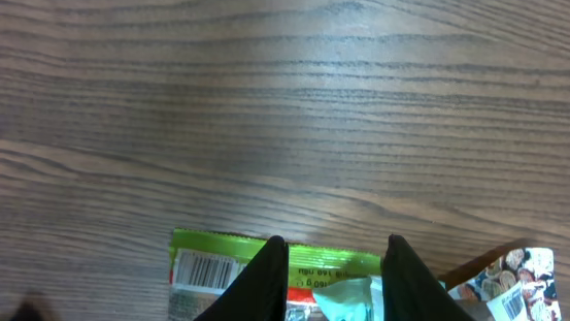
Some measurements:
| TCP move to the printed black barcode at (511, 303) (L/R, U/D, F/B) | 5.3 in right, then 5.8 in down, then 3.8 in forward |
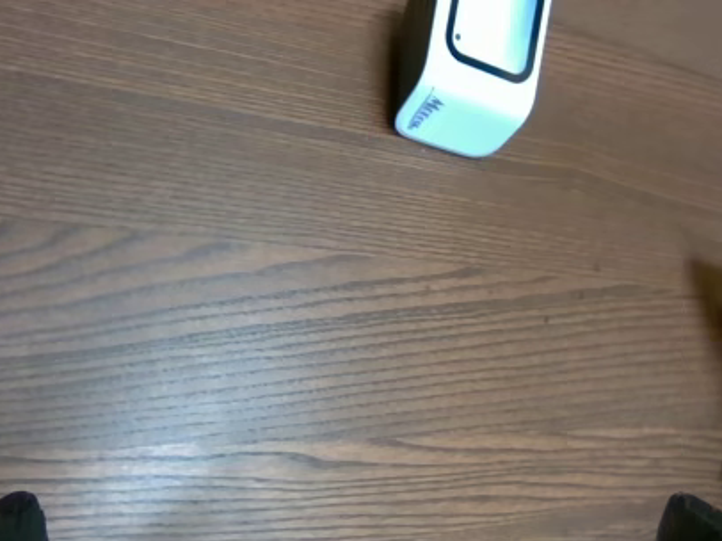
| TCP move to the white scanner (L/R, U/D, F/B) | 3.3 in right, then 2.8 in up, then 13.7 in forward |
